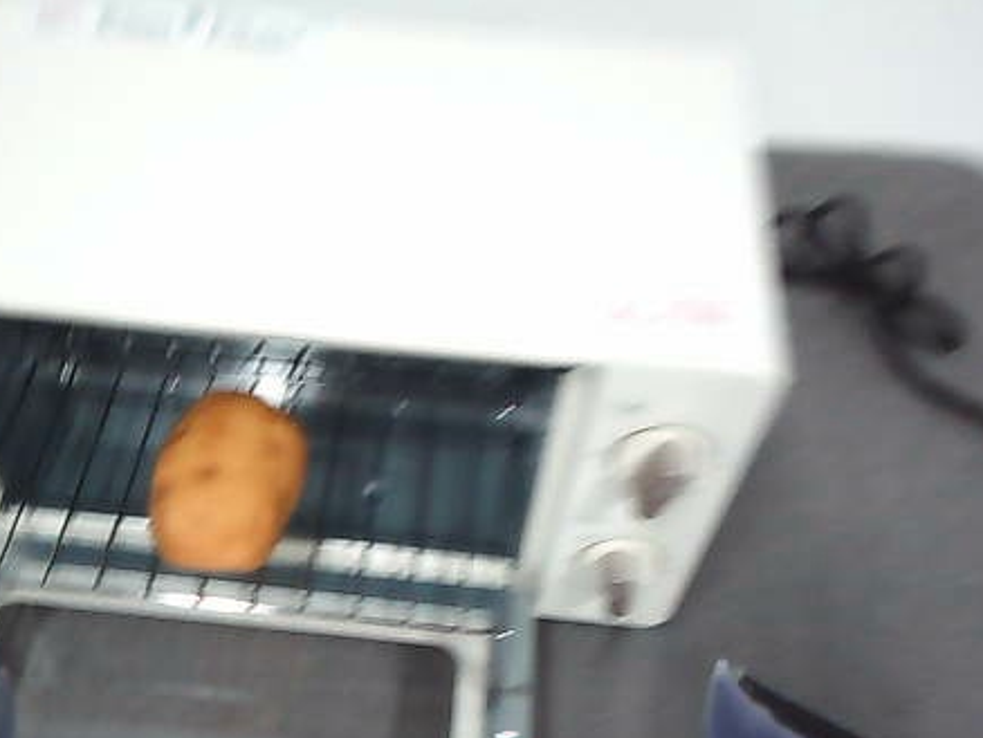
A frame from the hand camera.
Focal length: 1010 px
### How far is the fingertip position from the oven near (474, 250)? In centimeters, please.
approx. 29.5 centimeters

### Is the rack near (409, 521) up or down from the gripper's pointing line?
down

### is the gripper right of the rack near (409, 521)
no

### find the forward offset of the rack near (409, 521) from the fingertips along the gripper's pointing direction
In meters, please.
approx. 0.372 meters

